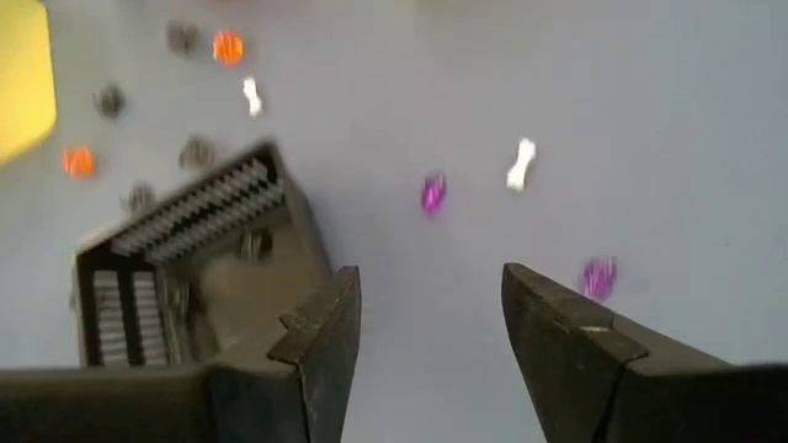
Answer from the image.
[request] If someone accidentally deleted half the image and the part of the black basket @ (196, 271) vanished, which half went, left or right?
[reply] Left
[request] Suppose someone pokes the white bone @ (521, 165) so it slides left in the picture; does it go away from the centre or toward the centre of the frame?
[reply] Toward the centre
